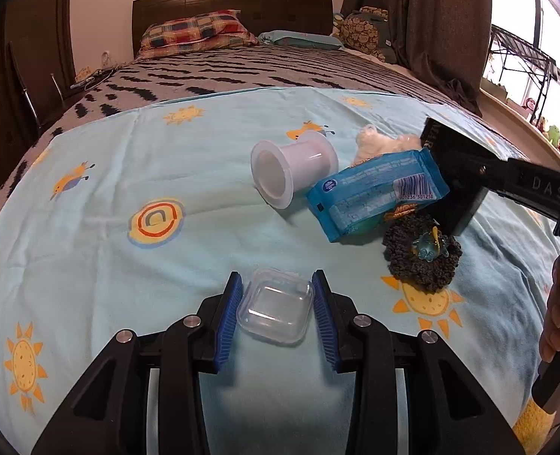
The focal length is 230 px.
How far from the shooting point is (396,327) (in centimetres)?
10.8

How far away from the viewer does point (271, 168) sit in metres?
0.149

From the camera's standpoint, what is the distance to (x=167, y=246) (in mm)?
134

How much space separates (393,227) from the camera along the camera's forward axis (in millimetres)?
144

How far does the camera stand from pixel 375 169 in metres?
0.142

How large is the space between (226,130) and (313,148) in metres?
0.137

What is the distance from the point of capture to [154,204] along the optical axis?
159mm

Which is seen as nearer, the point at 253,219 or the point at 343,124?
the point at 253,219

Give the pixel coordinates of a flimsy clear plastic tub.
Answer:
(275, 309)

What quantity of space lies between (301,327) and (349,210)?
0.255 ft

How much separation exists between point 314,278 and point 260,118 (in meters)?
0.231

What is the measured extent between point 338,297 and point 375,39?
173.3 centimetres

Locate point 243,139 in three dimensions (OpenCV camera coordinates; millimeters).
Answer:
(-39, -93, 231)

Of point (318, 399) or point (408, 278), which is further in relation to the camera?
point (408, 278)

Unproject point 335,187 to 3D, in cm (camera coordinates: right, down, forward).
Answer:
(3.7, -2.6, 14.7)

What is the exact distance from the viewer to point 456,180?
12.3cm

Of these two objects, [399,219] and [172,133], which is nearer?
[399,219]

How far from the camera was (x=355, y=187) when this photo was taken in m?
0.143
